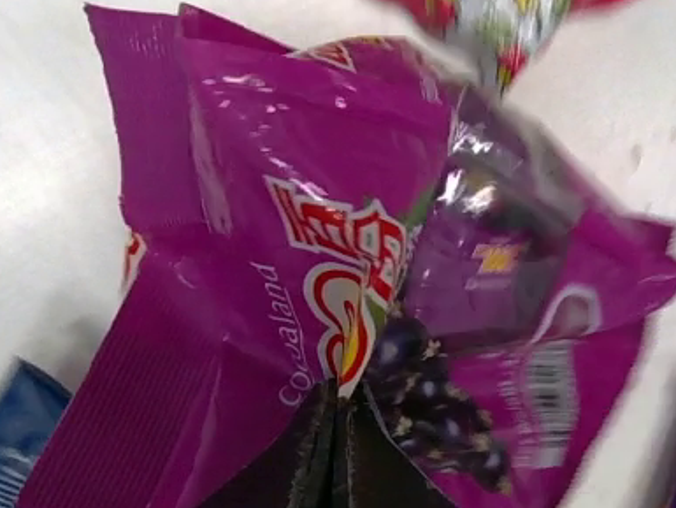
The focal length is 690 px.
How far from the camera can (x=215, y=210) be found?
0.153m

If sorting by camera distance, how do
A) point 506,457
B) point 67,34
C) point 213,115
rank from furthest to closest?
point 67,34 > point 506,457 > point 213,115

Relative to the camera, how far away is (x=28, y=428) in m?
0.216

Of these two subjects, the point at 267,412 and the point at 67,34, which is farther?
the point at 67,34

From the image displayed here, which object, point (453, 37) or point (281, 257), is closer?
point (281, 257)

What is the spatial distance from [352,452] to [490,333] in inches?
3.29

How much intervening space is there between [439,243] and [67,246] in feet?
0.415

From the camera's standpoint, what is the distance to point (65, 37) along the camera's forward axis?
0.700 feet

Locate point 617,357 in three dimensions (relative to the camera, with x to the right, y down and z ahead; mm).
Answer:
(83, 31, 198)

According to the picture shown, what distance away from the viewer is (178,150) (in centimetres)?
16.1

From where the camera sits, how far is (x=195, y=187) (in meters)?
0.159

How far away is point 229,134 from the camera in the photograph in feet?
0.466

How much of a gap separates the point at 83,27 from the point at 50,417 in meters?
0.120

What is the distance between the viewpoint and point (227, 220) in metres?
0.151

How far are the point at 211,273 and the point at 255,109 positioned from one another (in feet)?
0.134

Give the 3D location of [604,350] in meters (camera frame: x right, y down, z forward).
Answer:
(0.078, 0.028, 0.195)

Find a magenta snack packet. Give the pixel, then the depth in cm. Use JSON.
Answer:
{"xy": [285, 271], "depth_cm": 14.6}

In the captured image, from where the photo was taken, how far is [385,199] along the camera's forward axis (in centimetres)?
14.2
